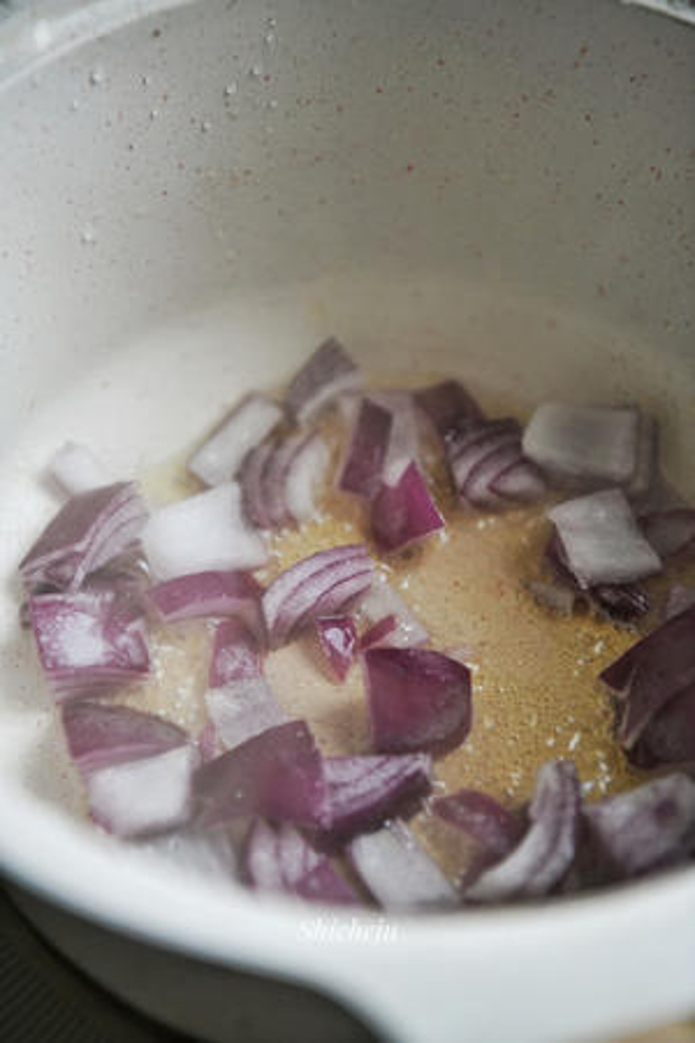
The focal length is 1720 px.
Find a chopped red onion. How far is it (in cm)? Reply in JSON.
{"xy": [538, 840], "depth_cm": 31.5}
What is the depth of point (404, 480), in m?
0.383
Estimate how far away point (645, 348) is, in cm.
39.5
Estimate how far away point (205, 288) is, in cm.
39.5
